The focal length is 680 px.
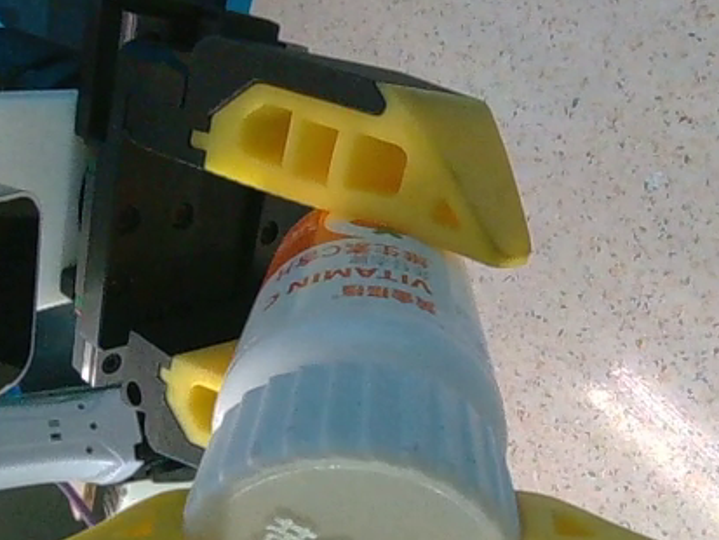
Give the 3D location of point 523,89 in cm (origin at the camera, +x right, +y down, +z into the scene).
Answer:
(9.4, -10.4, 39.6)

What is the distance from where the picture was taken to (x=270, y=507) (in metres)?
0.073

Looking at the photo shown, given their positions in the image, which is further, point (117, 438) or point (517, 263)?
point (117, 438)

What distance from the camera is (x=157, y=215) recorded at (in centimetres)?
15.7

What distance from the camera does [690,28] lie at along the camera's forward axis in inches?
12.49

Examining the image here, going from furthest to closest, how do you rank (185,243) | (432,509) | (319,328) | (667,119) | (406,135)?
(667,119), (185,243), (406,135), (319,328), (432,509)

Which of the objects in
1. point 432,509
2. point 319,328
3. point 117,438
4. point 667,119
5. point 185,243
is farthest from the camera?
point 117,438

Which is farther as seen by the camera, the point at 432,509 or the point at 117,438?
the point at 117,438

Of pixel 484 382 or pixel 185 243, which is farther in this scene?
pixel 185 243

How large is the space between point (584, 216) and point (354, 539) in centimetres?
32.1

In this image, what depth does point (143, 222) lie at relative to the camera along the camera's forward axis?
6.10 inches

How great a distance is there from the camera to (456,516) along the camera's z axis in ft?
0.234

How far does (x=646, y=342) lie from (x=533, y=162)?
119 millimetres

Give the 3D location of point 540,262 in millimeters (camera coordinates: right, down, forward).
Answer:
(103, -4, 389)

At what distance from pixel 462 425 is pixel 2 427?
1.560ft

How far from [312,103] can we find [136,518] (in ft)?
0.253

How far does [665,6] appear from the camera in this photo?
32.6 cm

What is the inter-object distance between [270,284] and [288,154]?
2.8cm

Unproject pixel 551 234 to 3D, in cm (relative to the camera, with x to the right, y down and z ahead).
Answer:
(10.7, -2.0, 38.2)

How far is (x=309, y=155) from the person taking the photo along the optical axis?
5.12 inches

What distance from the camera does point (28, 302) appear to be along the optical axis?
5.23 inches

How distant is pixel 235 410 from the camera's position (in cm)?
8.5

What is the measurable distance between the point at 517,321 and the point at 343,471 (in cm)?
34.6
